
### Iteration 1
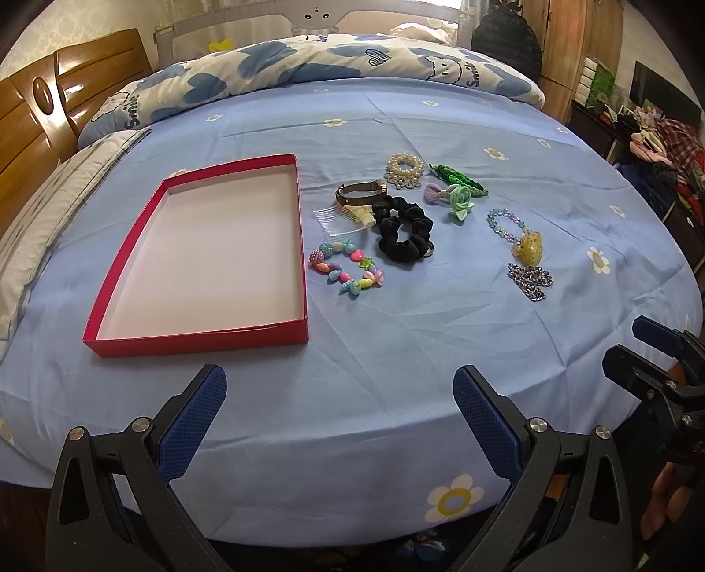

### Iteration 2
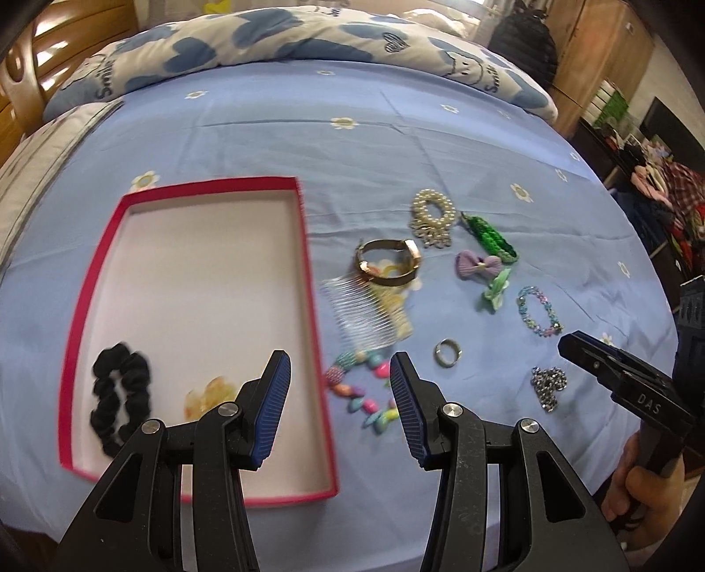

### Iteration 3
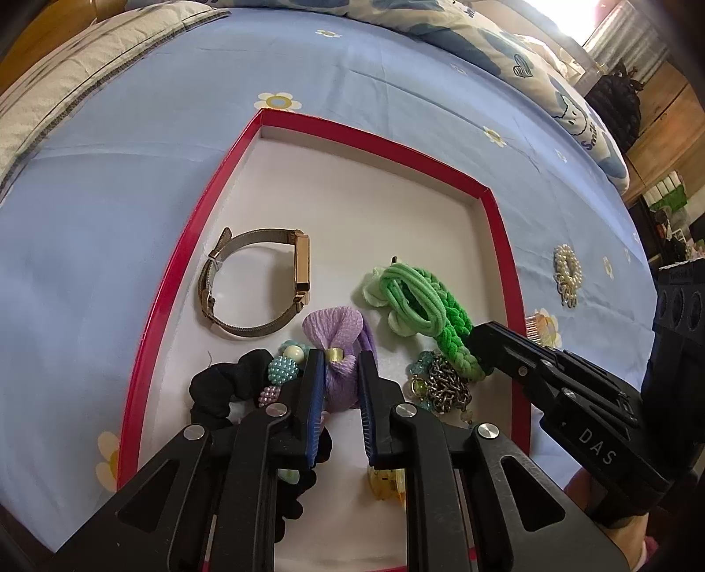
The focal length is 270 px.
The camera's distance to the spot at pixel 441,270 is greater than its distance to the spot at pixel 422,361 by 4 cm.
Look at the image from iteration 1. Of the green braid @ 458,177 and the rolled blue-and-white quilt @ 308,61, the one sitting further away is the rolled blue-and-white quilt.
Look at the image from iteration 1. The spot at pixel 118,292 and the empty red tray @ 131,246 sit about 6 cm from each other.
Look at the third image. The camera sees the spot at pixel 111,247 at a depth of 12 cm.
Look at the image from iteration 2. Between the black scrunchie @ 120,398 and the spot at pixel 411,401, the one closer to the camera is the spot at pixel 411,401.
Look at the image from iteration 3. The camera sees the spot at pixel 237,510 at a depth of 4 cm.
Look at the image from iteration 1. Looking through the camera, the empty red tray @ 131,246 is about 25 cm away.
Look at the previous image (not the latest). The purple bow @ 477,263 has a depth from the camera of 25 cm.
